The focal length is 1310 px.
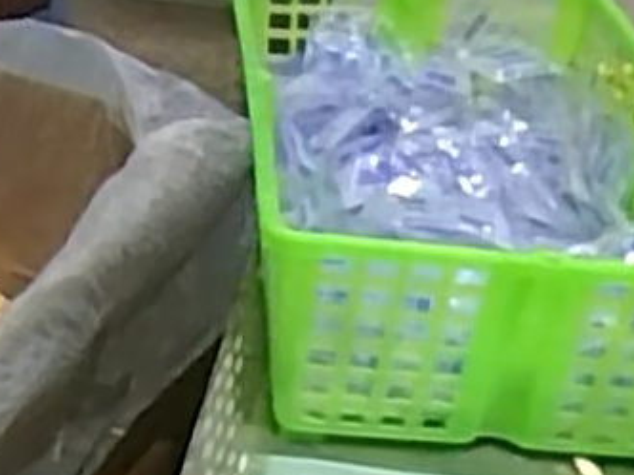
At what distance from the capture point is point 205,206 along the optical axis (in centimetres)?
111.9

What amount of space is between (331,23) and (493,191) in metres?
0.164

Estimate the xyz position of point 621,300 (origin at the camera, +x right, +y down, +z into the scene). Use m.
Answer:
(0.114, 0.024, 0.519)

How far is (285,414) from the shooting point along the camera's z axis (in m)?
0.552

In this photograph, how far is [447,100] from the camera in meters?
0.743

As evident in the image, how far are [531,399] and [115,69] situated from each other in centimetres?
69.5

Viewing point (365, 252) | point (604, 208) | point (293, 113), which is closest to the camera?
point (365, 252)

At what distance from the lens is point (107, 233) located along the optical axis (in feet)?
3.106

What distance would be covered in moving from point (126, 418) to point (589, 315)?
0.556m

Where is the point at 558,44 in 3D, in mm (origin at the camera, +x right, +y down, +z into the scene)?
(139, -112, 794)

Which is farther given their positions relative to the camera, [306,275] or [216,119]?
[216,119]

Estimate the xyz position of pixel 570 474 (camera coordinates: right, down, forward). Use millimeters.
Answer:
(104, 98, 564)

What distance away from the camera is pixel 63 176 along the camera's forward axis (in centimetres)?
121.7

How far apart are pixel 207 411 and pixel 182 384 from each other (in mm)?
482

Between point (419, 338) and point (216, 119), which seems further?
point (216, 119)

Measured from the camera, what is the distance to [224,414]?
1.874ft

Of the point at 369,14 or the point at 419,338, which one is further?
the point at 369,14

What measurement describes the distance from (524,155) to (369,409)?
0.214m

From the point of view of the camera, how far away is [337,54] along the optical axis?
0.750 metres

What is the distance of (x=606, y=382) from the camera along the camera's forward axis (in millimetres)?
547

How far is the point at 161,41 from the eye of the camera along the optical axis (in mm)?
2366

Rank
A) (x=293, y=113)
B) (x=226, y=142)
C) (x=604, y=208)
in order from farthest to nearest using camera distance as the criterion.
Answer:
(x=226, y=142)
(x=293, y=113)
(x=604, y=208)

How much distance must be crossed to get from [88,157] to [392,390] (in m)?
0.710
